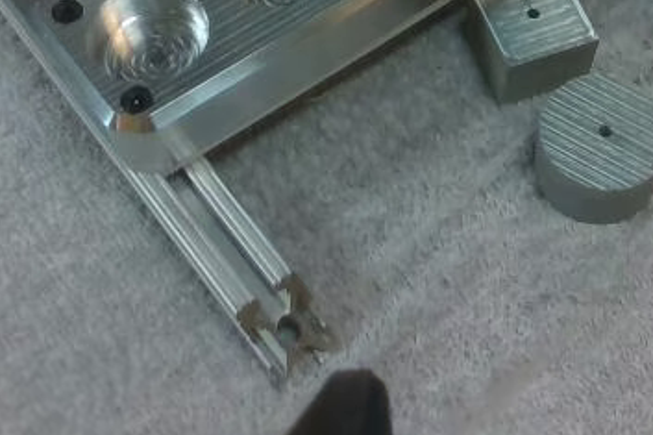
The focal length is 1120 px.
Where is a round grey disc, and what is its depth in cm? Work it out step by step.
Location: (603, 136)
Endpoints: (589, 220), (611, 79)
Apparent size = √((611 − 589)² + (220 − 79)²) = 143 px
Actual size ≈ 5.2 cm
Depth = focal length × actual size ÷ apparent size = 1120 × 5.2 ÷ 143 = 40.7 cm
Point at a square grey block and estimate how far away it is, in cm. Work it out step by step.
Location: (529, 30)
Endpoints: (475, 55), (582, 8)
Apparent size = √((582 − 475)² + (55 − 8)²) = 117 px
Actual size ≈ 4.4 cm
Depth = focal length × actual size ÷ apparent size = 1120 × 4.4 ÷ 117 = 42.1 cm
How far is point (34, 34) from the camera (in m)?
0.378
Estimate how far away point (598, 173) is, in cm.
39.0
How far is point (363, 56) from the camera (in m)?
0.439
